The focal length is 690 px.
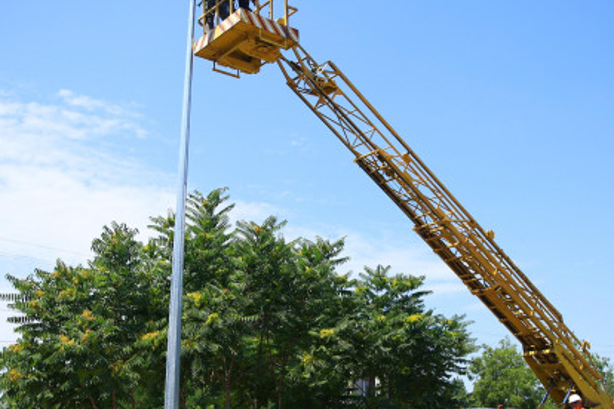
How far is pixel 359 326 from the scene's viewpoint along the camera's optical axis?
1496 cm

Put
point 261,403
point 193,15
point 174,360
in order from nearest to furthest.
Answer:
1. point 174,360
2. point 193,15
3. point 261,403

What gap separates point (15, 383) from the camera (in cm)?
1296

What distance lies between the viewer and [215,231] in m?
14.4

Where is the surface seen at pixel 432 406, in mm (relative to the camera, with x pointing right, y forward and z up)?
(3430, 18183, -5547)

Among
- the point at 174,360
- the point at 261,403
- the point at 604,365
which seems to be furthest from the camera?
the point at 604,365

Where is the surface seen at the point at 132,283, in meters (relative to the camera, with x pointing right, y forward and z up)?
(-3.32, 13.41, -1.55)

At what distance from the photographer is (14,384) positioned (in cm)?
1302

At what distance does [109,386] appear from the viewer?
12828 millimetres

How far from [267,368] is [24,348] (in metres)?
4.58

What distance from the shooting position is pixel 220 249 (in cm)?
1439

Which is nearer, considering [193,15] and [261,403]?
[193,15]

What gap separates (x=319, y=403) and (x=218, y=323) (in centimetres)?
365

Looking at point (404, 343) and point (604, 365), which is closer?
point (404, 343)

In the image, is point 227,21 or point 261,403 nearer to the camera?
point 227,21

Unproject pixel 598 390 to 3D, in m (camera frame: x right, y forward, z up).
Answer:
(6.90, 15.42, -4.40)

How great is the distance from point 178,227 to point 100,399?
484 centimetres

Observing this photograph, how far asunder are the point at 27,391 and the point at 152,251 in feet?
11.7

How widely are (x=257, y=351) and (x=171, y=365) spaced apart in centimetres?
365

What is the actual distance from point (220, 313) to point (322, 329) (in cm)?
272

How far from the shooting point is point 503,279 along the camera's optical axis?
48.6ft

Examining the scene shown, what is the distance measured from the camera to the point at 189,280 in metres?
13.9

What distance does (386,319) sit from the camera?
1660cm
